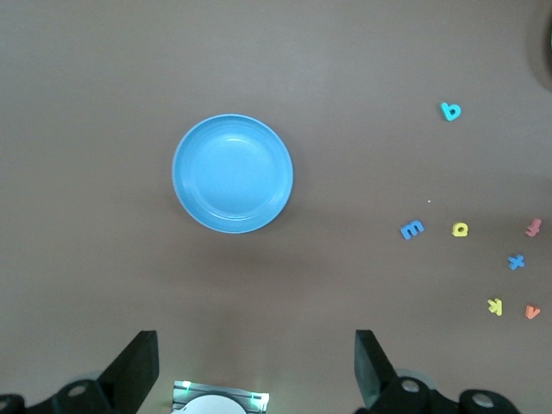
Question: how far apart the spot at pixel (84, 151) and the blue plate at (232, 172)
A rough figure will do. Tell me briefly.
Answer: Straight line: 10 inches.

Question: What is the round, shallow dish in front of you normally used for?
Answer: It is normally used for serving or holding food.

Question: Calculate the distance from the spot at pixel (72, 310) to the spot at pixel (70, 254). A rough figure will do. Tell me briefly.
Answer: I'd say 5 inches.

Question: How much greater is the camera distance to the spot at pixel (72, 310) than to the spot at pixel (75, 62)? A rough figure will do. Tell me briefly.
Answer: The spot at pixel (72, 310) is 4 inches farther back.

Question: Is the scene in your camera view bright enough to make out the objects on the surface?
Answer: Yes, the lighting is good enough to see the objects on the surface clearly.

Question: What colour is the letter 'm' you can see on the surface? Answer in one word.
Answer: Blue

